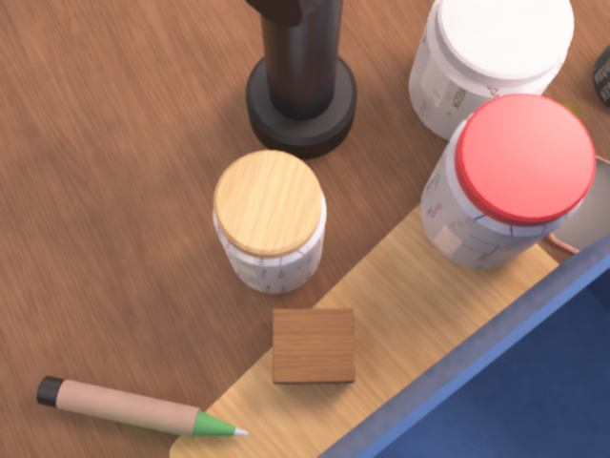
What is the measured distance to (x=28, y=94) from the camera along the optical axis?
50.5 centimetres

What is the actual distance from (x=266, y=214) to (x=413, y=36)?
22.9cm

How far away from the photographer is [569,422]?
1.458ft

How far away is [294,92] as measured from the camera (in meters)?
0.423

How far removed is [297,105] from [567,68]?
0.215 metres

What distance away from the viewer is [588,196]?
47.8 centimetres

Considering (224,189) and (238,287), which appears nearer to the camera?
(224,189)

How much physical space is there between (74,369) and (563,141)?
33.1 centimetres

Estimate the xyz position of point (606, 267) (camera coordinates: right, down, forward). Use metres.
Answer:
(0.130, 0.017, 0.300)

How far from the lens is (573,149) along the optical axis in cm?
37.3

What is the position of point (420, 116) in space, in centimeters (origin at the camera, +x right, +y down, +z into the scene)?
(8.2, -7.9, 49.2)

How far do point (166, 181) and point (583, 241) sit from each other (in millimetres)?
289

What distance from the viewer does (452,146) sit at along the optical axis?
15.46 inches

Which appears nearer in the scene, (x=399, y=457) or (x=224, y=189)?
(x=224, y=189)

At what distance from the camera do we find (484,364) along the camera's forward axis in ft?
0.948

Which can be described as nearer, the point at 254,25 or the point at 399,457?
the point at 399,457

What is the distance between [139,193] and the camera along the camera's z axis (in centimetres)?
48.6
